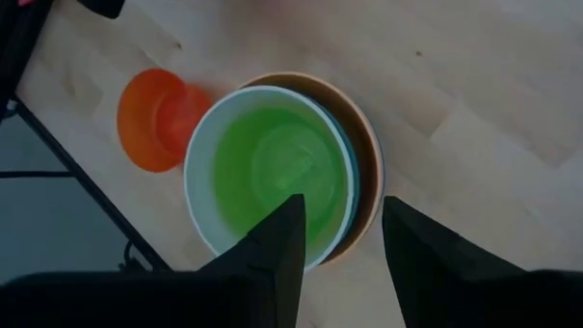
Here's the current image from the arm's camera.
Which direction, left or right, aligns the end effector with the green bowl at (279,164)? left
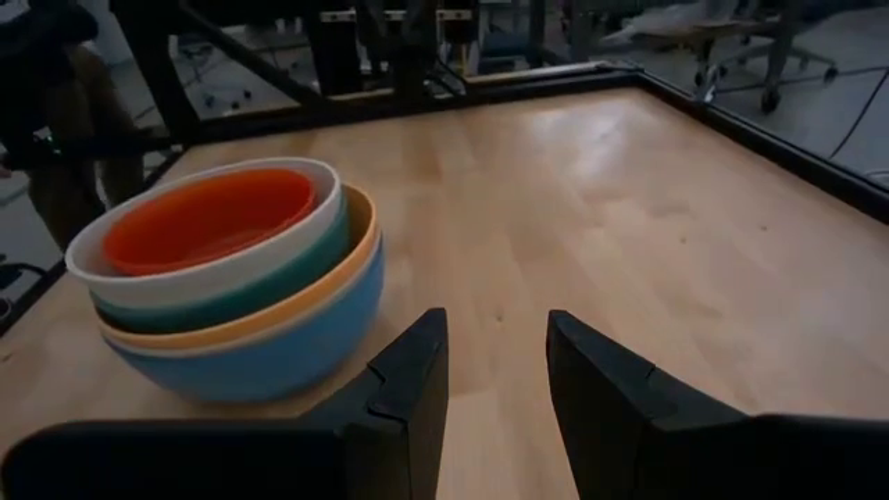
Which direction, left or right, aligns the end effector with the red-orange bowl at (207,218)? left
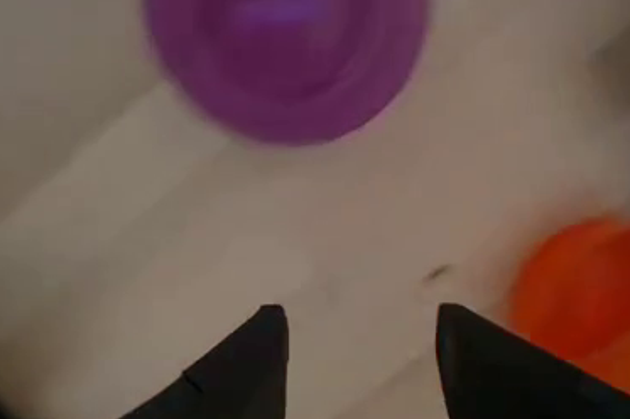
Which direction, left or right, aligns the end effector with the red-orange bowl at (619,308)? right
